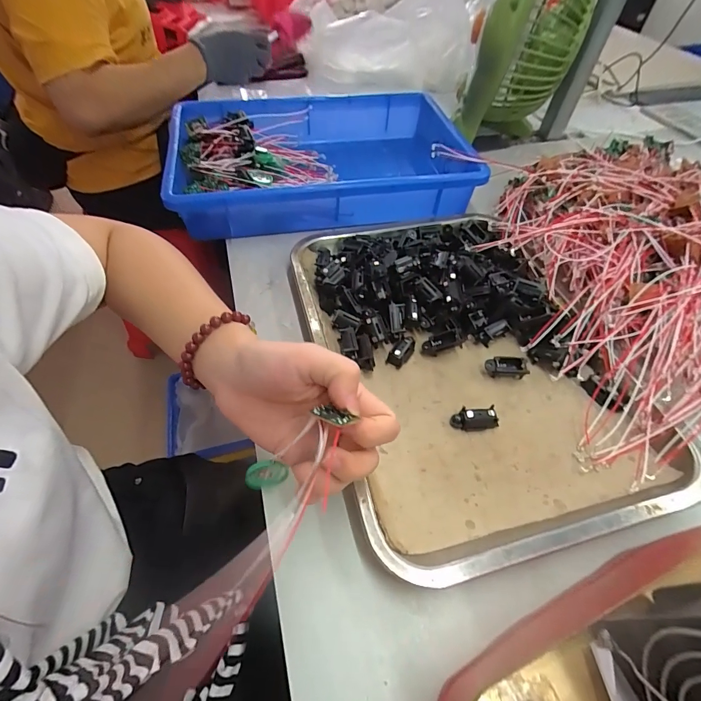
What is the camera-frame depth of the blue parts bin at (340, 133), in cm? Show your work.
Edge pixels: (162, 182), (488, 168)
Physical size across the view ~ 43.6 cm
Apparent size = sqrt((488 - 162)**2 + (182 - 168)**2) = 326 px
Focal length ~ 380 px
Depth = focal length * physical size / apparent size = 380 * 43.6 / 326 = 50.8 cm
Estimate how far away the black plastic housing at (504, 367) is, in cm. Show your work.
Edge pixels: (484, 368), (528, 369)
Physical size across the view ~ 3.9 cm
Apparent size = sqrt((528 - 484)**2 + (369 - 368)**2) = 44 px
Depth = focal length * physical size / apparent size = 380 * 3.9 / 44 = 33.7 cm
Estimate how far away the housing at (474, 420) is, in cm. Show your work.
Edge pixels: (449, 420), (498, 419)
Physical size across the view ~ 3.9 cm
Apparent size = sqrt((498 - 449)**2 + (420 - 419)**2) = 49 px
Depth = focal length * physical size / apparent size = 380 * 3.9 / 49 = 30.2 cm
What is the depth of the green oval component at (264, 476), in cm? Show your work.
Edge pixels: (244, 480), (288, 468)
Physical size across the view ~ 3.1 cm
Apparent size = sqrt((288 - 244)**2 + (480 - 468)**2) = 46 px
Depth = focal length * physical size / apparent size = 380 * 3.1 / 46 = 25.6 cm
